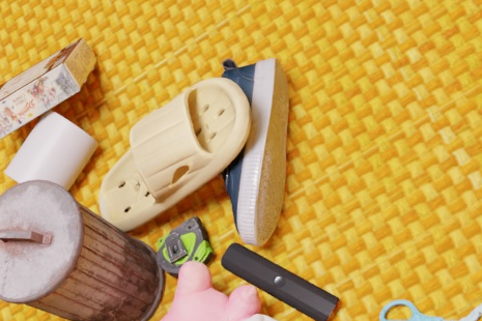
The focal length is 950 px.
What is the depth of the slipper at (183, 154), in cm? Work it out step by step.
Opposite edges: (98, 203), (248, 99)
Real size across the view ~ 20.5 cm
Apparent size = sqrt((248 - 98)**2 + (203 - 99)**2) = 183 px
Depth = focal length * real size / apparent size = 950 * 20.5 / 183 = 106.4 cm
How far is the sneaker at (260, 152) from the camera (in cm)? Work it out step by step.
Opposite edges: (258, 61), (260, 246)
Real size across the view ~ 20.9 cm
Apparent size = sqrt((260 - 258)**2 + (246 - 61)**2) = 185 px
Depth = focal length * real size / apparent size = 950 * 20.9 / 185 = 107.3 cm
